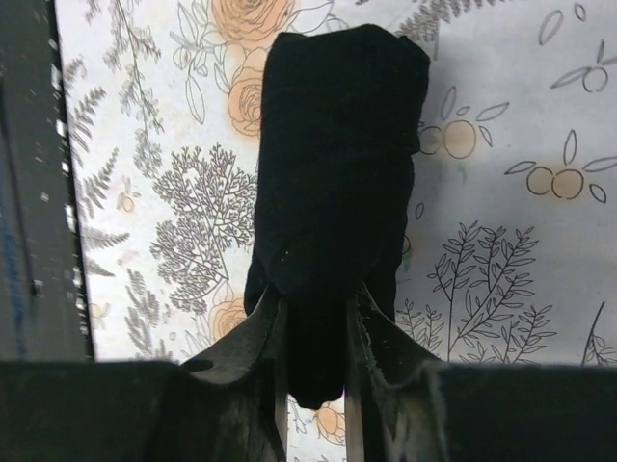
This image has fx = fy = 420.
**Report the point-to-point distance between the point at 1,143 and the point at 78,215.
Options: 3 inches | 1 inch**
3 inches

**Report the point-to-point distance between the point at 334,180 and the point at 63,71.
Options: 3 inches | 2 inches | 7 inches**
7 inches

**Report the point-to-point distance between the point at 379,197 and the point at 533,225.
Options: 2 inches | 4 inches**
2 inches

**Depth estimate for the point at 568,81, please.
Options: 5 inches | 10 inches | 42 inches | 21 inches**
5 inches

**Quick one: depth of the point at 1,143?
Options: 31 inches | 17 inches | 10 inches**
10 inches

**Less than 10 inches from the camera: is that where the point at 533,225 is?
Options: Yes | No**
Yes

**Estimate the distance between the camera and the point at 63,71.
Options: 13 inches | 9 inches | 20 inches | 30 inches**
9 inches

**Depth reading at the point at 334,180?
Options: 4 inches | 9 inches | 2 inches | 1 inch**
4 inches

